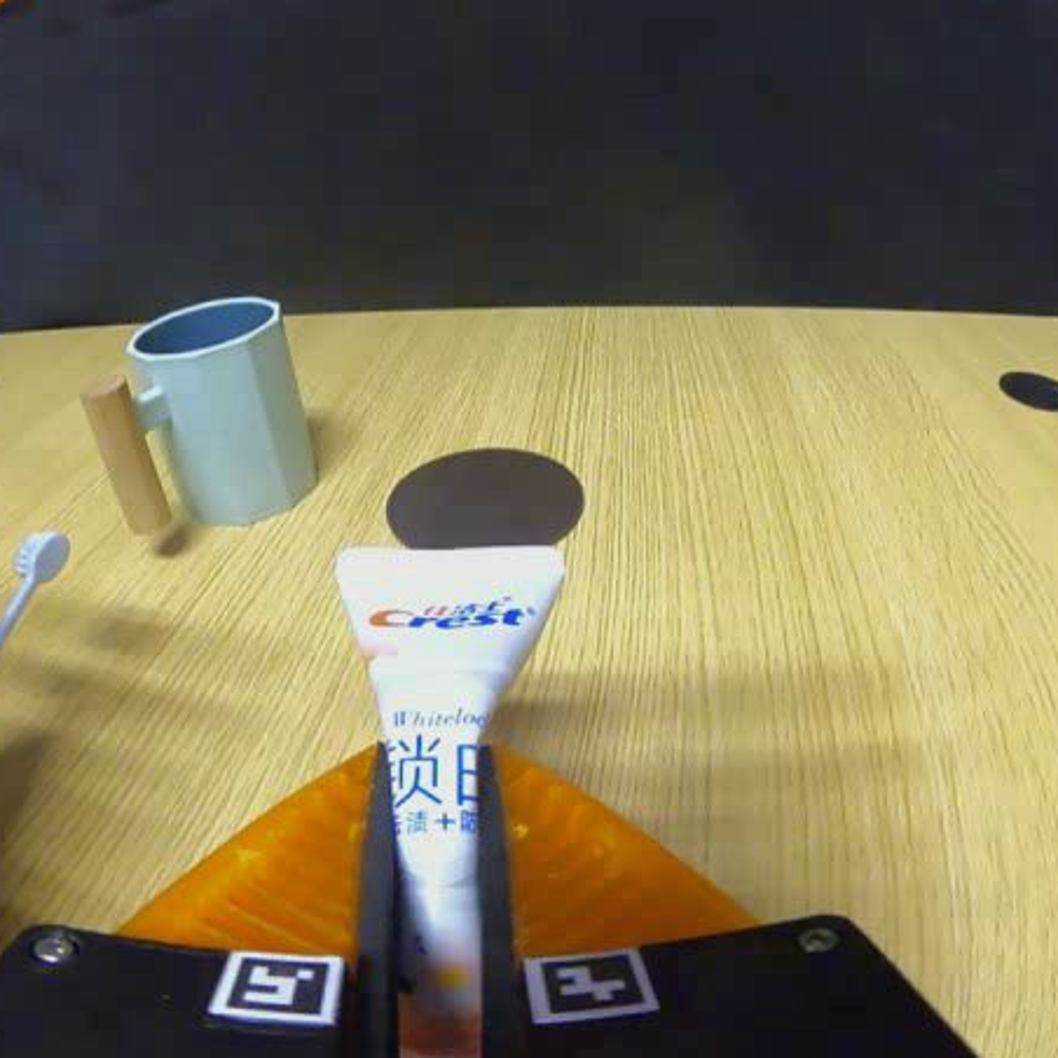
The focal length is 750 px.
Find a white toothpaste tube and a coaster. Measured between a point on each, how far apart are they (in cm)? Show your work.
White toothpaste tube: at (445, 661), depth ≈ 14.8 cm
Coaster: at (483, 497), depth ≈ 34.1 cm
Offset across the image ≈ 3.0 cm
Depth offset = 34.1 - 14.8 = 19.3 cm
Straight-line distance = √(offset across the image² + depth offset²) = √(3.0² + 19.3²) = 19.5 cm
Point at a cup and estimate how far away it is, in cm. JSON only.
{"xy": [223, 410], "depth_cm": 31.4}
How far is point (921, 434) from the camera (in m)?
0.33
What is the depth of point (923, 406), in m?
0.36
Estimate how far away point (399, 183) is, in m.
0.52
